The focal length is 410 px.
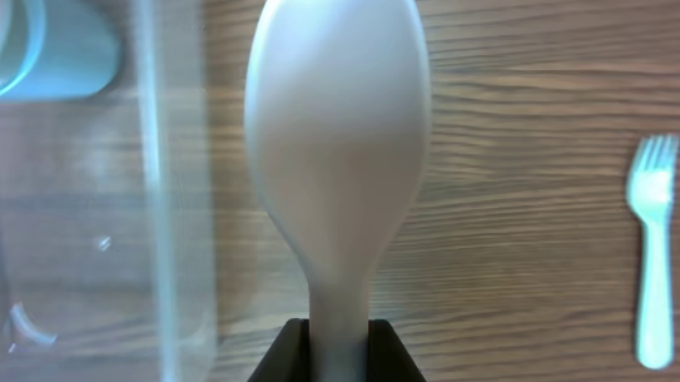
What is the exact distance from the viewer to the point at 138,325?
292 millimetres

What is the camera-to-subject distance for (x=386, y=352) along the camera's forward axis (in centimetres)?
7.4

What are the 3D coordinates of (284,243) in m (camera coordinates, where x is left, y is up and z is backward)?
(0.038, -0.036, -0.279)

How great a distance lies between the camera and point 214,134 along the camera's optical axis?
0.270 metres

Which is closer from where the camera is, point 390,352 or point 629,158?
point 390,352

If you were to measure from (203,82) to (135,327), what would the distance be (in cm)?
18.3

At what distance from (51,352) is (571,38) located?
423 millimetres

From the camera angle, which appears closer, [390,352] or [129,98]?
[390,352]

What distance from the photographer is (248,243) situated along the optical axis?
11.04 inches

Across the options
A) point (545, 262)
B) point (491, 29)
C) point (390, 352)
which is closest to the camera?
point (390, 352)

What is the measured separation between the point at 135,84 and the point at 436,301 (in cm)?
25.1

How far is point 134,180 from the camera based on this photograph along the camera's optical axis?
10.89 inches

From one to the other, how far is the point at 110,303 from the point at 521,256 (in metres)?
0.292

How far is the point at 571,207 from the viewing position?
26.9cm

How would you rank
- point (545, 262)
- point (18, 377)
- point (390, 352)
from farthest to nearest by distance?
point (18, 377) → point (545, 262) → point (390, 352)

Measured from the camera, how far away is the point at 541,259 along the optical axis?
275mm

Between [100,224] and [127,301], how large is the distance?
2.29 inches

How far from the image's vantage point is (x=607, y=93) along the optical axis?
258 millimetres

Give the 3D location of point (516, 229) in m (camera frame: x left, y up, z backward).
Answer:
(-0.118, -0.026, -0.273)

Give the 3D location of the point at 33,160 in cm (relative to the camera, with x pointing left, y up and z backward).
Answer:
(21.3, 2.1, -27.7)

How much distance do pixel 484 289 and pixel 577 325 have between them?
0.070 metres

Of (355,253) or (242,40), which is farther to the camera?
(242,40)

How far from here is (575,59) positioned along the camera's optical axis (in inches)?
10.07
